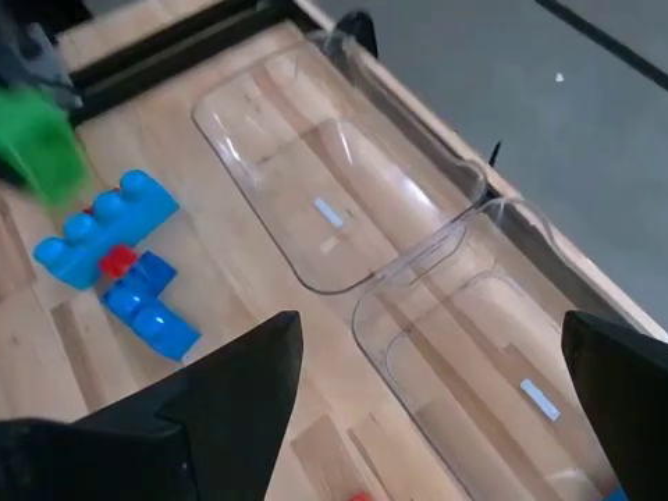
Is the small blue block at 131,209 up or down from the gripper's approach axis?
down
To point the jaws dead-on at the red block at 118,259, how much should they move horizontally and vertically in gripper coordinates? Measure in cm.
left 27 / down 10
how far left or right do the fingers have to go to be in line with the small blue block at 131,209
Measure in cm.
left 28
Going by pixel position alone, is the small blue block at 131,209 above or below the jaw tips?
above
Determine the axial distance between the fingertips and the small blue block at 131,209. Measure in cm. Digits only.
35
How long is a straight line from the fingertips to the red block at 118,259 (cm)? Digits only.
42
